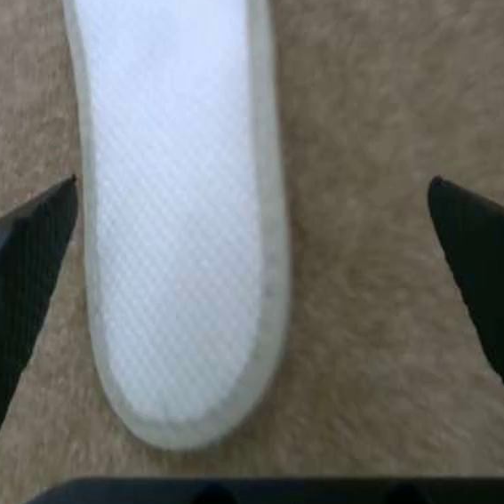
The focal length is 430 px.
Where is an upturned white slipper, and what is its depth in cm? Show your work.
Pixel: (174, 143)
Endpoints: (82, 166), (281, 150)
Size in the image = sqrt((281 - 82)^2 + (166 - 150)^2) = 200 px
Physical size ≈ 8.2 cm
Depth = focal length * physical size / size in the image = 430 * 8.2 / 200 = 17.6 cm
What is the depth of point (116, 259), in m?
0.16
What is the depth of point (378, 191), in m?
0.16
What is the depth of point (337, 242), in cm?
16.2
